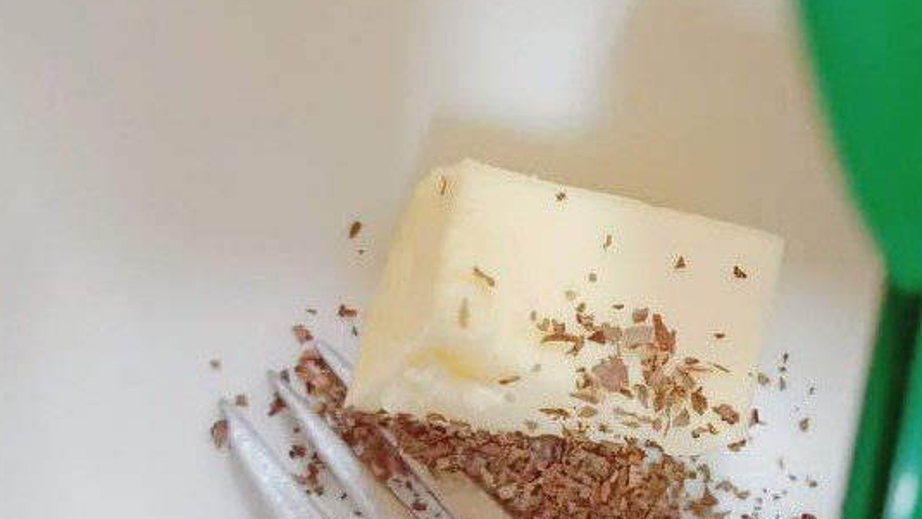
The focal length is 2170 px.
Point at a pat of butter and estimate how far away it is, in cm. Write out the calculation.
Position in the image: (566, 312)
Opposite edges: (376, 299), (762, 330)
Size in pixels = √((762 - 376)² + (330 - 299)²) = 387 px
Real size ≈ 3.6 cm
Distance = focal length × real size / size in pixels = 2170 × 3.6 / 387 = 20.2 cm
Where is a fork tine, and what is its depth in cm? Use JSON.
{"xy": [357, 495], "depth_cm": 20.7}
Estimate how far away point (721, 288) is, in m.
0.200
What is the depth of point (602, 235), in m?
0.200
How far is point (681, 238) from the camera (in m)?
0.199
